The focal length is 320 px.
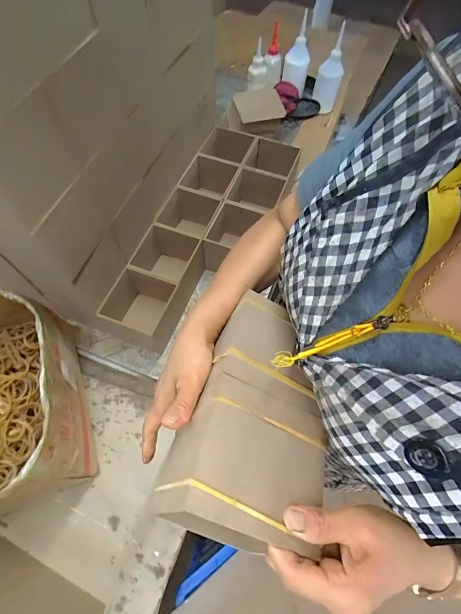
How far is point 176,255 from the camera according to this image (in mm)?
730

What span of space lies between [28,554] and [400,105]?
0.737 m

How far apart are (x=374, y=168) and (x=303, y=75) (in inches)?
37.23

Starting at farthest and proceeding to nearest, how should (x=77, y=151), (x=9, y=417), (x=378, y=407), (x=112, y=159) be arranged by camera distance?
(x=112, y=159), (x=77, y=151), (x=9, y=417), (x=378, y=407)

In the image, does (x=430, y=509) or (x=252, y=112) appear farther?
(x=252, y=112)

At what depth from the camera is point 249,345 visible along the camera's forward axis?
365 millimetres

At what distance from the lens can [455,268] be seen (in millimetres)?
201

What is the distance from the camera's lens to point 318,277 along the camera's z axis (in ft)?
0.893

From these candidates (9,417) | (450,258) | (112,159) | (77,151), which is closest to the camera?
(450,258)

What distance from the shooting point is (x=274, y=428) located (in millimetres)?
280

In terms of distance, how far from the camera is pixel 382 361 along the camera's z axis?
238 millimetres

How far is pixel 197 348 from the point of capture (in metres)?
0.348

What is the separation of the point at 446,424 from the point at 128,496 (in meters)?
0.513

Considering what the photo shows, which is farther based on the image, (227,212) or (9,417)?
(227,212)

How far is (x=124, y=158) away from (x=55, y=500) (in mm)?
709

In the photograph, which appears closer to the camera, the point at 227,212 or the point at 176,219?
the point at 227,212

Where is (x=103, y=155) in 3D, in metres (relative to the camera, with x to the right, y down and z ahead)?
(-0.281, -0.334, 0.700)

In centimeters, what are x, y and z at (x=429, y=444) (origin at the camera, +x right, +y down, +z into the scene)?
(12.2, 8.5, 20.3)

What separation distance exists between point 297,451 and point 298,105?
1032 mm

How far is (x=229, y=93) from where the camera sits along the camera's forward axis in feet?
3.436

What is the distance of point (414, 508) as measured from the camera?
0.732 ft

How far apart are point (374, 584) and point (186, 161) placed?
33.94 inches

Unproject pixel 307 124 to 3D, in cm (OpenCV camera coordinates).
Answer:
(23.1, -55.4, 98.5)
